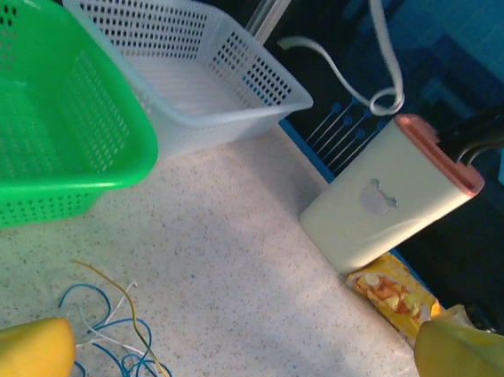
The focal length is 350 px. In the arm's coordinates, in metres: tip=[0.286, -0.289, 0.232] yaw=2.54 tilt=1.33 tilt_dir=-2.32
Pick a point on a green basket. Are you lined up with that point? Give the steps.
Green basket: at (53, 132)
Where the gripper would land if lowered vertically: below the picture
Offset right in the picture ~ -0.125 m
Offset up in the picture ~ 0.289 m
Picture right, in the arm's axes = (cos(yaw), sin(yaw)) = (cos(2.54), sin(2.54)) = (-0.824, 0.566)
Picture up, in the arm's axes = (-sin(yaw), cos(yaw)) = (-0.566, -0.824)
Move = offset right * picture right + offset up * picture up = -0.125 * (-0.824, 0.566) + 0.289 * (-0.566, -0.824) = (-0.061, -0.309) m
New position = tip + move = (0.286, -0.289) + (-0.061, -0.309) = (0.225, -0.598) m
Length of the move = sqrt((-0.061)**2 + (-0.309)**2) = 0.315 m
Lined up (within 0.02 m)? 0.315 >= 0.02, so no
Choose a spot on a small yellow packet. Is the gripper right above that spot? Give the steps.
Small yellow packet: at (387, 283)
Where the gripper would land if lowered vertically: below the picture
Offset right in the picture ~ 0.336 m
Offset up in the picture ~ 0.243 m
Picture right, in the arm's axes = (cos(yaw), sin(yaw)) = (cos(2.54), sin(2.54)) = (-0.824, 0.566)
Picture up, in the arm's axes = (-sin(yaw), cos(yaw)) = (-0.566, -0.824)
Move = offset right * picture right + offset up * picture up = 0.336 * (-0.824, 0.566) + 0.243 * (-0.566, -0.824) = (-0.414, -0.010) m
New position = tip + move = (0.286, -0.289) + (-0.414, -0.010) = (-0.128, -0.299) m
Length of the move = sqrt((-0.414)**2 + (-0.010)**2) = 0.414 m
Lined up (within 0.02 m)? 0.414 >= 0.02, so no
